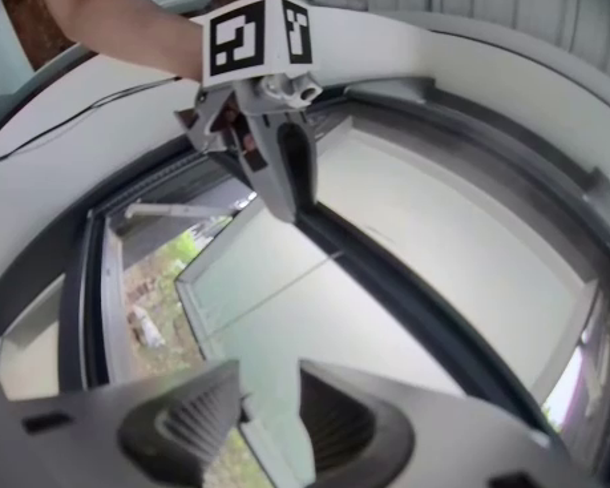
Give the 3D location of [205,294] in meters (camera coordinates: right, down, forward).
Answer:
(-0.290, 0.147, 0.525)

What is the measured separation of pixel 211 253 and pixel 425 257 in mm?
561

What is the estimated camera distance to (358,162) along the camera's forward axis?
571mm

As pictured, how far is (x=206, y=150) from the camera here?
0.20m

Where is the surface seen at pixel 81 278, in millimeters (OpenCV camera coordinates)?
(-322, 43, 180)

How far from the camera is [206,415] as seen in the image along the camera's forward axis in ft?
0.21

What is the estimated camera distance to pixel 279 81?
14.7 centimetres

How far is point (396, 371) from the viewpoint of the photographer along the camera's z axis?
12.85 inches

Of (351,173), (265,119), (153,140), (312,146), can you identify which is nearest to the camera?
(265,119)

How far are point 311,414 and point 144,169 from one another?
52.1 cm

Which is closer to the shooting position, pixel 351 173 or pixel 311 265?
pixel 311 265

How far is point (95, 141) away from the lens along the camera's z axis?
0.866 ft

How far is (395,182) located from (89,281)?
2.186 feet

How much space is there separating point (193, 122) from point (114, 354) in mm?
293

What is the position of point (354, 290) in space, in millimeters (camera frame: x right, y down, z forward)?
(106, 97, 420)

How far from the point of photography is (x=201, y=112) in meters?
0.14

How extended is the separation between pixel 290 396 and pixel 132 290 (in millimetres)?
2166

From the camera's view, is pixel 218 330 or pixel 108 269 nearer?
pixel 108 269

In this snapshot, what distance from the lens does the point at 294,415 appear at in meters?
0.33

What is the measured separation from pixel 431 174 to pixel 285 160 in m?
0.47

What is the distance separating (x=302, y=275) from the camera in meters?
0.47

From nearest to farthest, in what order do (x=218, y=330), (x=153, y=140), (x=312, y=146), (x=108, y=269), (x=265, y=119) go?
(x=265, y=119) → (x=312, y=146) → (x=108, y=269) → (x=153, y=140) → (x=218, y=330)

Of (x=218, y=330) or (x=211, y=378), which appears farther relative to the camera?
(x=218, y=330)
